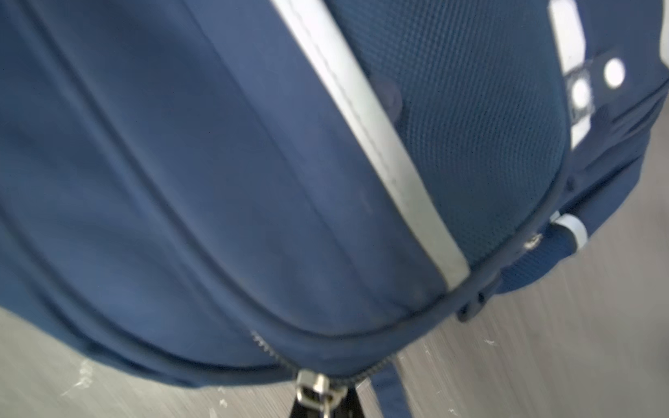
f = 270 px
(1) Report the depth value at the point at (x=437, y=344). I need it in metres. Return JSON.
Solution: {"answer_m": 0.24}
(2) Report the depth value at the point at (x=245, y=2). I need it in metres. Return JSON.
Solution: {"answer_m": 0.06}
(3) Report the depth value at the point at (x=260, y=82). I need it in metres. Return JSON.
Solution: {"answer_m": 0.06}
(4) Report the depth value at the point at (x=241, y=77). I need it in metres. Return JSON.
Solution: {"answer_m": 0.06}
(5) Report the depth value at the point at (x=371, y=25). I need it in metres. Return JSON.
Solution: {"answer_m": 0.07}
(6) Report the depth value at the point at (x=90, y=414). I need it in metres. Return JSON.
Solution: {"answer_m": 0.17}
